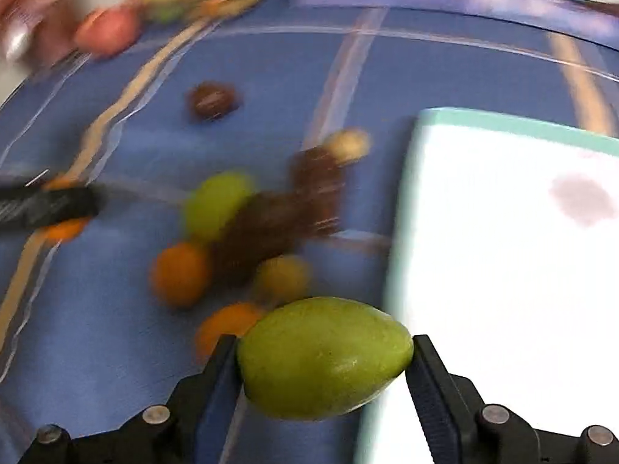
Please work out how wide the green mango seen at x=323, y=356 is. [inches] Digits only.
1.4
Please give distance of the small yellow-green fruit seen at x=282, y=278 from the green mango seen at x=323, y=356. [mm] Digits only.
95
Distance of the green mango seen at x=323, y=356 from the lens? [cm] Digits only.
9.7
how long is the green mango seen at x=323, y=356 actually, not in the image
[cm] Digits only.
5.1
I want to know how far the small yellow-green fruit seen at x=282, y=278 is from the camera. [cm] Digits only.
18.9
